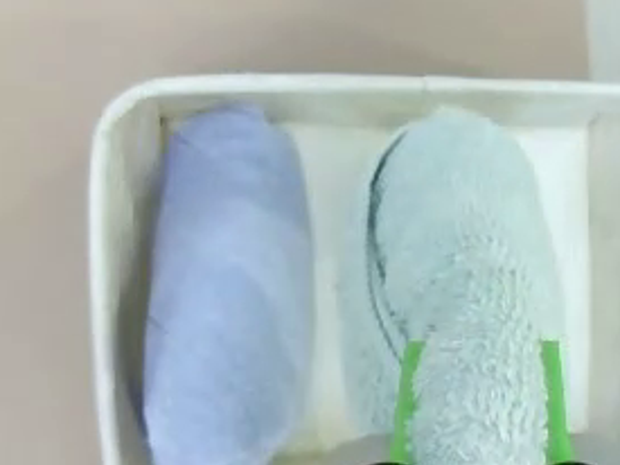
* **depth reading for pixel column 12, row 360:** 47.4 centimetres.
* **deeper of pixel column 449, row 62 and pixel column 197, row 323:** Pixel column 449, row 62.
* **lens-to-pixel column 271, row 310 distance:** 38.0 centimetres.
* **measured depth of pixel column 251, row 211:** 40.0 centimetres.
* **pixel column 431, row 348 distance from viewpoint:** 13.5 centimetres.
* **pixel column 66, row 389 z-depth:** 47.7 centimetres.
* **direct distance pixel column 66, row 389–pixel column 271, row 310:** 17.2 centimetres.
